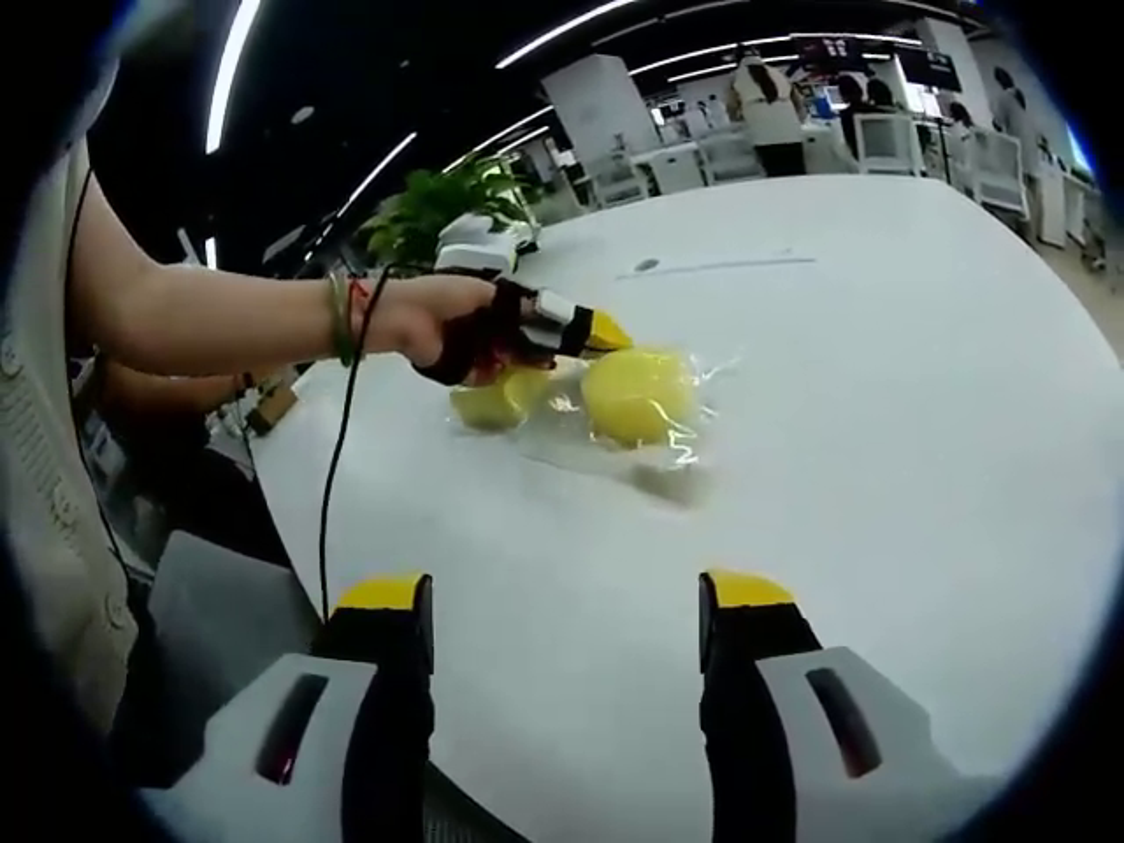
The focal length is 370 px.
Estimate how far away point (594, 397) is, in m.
0.271
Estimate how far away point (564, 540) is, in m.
0.231
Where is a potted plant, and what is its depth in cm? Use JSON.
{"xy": [439, 211], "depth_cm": 66.8}
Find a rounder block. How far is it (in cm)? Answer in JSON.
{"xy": [636, 396], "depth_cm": 24.8}
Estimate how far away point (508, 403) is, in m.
0.339
